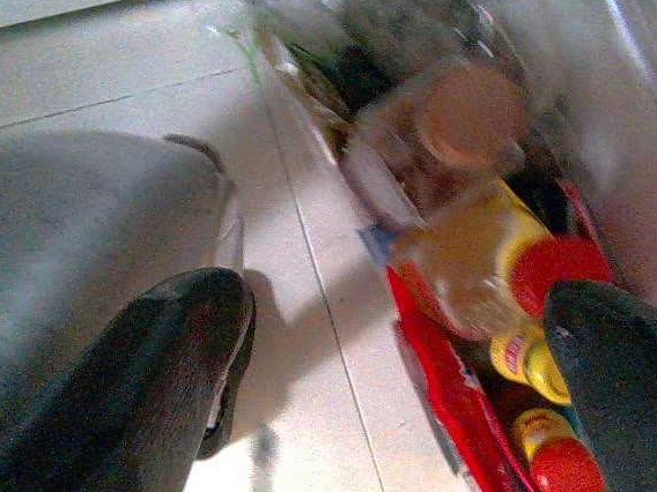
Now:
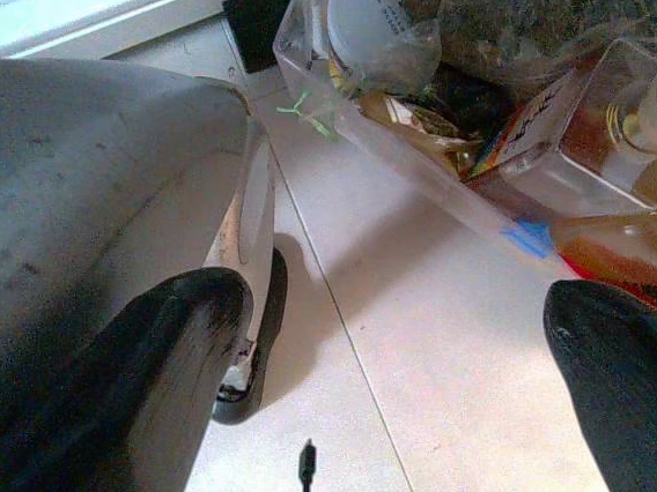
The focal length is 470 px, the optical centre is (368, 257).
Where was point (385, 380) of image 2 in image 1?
[348, 360]
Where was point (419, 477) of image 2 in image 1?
[371, 457]
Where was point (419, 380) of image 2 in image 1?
[380, 363]
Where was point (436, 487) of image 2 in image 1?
[387, 468]
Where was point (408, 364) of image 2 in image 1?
[371, 347]
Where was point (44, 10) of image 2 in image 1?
out of view
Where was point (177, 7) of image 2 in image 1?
out of view
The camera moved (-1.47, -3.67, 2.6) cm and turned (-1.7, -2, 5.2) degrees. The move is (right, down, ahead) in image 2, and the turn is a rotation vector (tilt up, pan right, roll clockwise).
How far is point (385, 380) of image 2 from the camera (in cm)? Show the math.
In image 1: (348, 360)
Lens distortion: small
Without the rotation = (348, 360) rotated by (1.7, 2, -5.2) degrees = (373, 346)
Parallax in y = 346 - 380 = -34 px
Pixels from centre = 346 - 257 = 89 px
Depth = (focal length * move down - pixels from centre * move ahead) / parallax = (470 * (-3.67) - 89 * 2.6) / (-34) = (-1724.9 - 231.4) / (-34) = -1956.3 / (-34) = 57.5 cm
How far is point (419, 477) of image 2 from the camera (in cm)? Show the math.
In image 1: (371, 457)
Lens distortion: small
Without the rotation = (371, 457) rotated by (1.7, 2, -5.2) degrees = (405, 439)
Parallax in y = 439 - 477 = -38 px
Pixels from centre = 439 - 257 = 182 px
Depth = (focal length * move down - pixels from centre * move ahead) / parallax = (470 * (-3.67) - 182 * 2.6) / (-38) = (-1724.9 - 473.2) / (-38) = -2198.1 / (-38) = 57.8 cm
